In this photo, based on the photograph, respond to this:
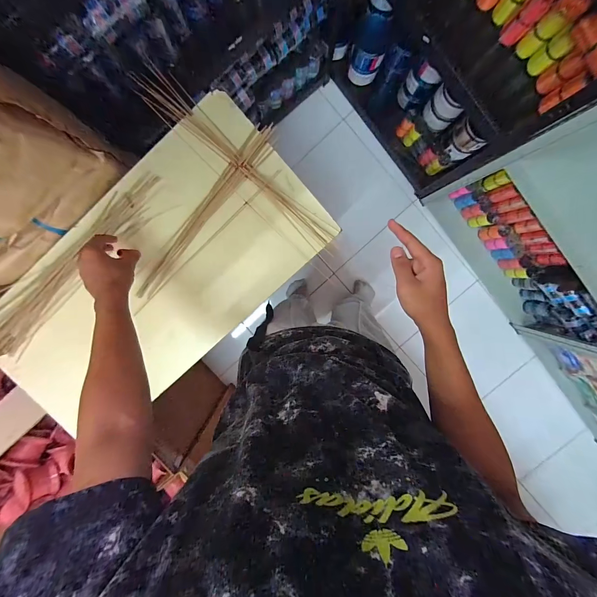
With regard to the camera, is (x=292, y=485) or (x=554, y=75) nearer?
(x=292, y=485)

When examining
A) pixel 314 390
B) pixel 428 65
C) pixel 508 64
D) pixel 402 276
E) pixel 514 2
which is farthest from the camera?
pixel 428 65

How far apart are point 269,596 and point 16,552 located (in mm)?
191

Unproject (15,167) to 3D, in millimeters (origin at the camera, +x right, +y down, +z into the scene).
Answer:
(-415, -191, 403)

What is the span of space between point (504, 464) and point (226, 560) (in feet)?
1.16

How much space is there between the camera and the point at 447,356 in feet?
1.22

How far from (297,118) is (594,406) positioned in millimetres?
1956

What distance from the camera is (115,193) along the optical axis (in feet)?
1.96

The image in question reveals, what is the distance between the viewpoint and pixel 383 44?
1.06 m

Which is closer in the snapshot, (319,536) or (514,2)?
(319,536)

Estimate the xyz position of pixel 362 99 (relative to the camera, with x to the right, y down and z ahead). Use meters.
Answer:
(0.288, -0.893, 1.234)

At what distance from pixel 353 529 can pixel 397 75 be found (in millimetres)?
1444

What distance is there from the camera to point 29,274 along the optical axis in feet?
2.01

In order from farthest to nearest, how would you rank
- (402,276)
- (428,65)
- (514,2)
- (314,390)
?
(428,65)
(514,2)
(402,276)
(314,390)

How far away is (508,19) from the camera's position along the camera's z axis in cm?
69.7

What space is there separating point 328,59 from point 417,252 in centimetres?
122.1

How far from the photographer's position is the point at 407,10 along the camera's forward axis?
950 millimetres

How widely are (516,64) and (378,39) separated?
0.54 meters

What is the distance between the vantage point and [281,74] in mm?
1042

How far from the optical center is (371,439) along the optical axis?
261 mm

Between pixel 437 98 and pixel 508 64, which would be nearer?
pixel 508 64

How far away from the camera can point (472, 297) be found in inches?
60.56

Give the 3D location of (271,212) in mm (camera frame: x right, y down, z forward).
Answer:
(-59, -186, 593)
